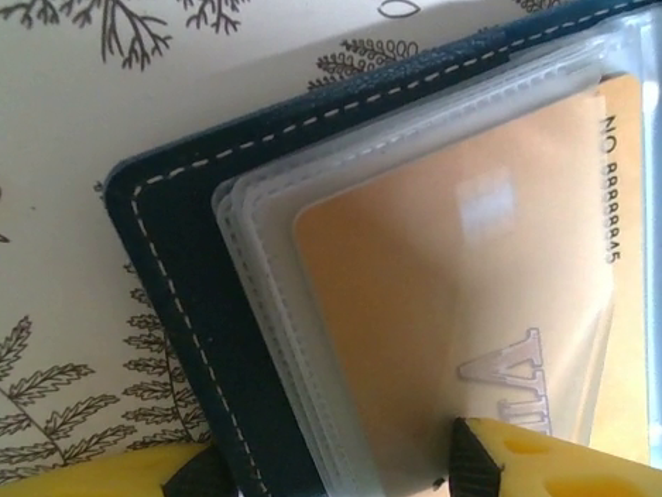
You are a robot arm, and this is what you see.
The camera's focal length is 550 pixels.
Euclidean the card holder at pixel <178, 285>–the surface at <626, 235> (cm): 7.3
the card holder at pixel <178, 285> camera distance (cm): 7.4
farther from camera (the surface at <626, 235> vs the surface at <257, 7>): surface at <626, 235>
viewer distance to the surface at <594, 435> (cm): 10.8
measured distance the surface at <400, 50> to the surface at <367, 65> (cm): 0.5
